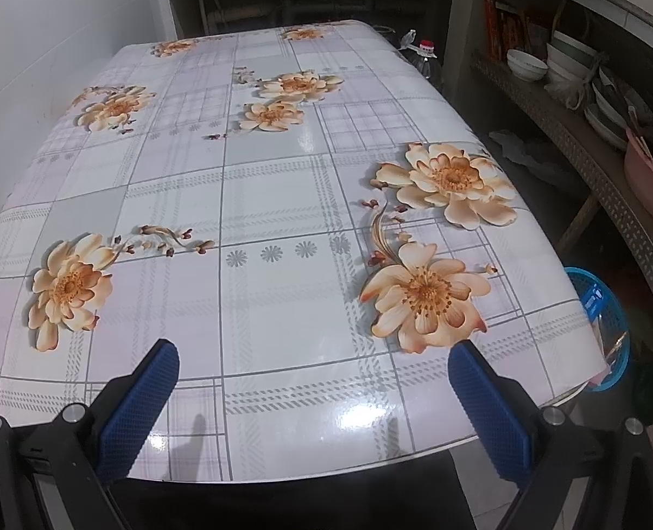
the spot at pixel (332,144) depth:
31.0 cm.
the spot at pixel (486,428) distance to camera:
7.9 cm.
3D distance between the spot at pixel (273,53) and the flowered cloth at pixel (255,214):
38.1 cm.
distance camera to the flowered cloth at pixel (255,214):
25.5 cm.
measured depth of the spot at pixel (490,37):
75.2 cm.
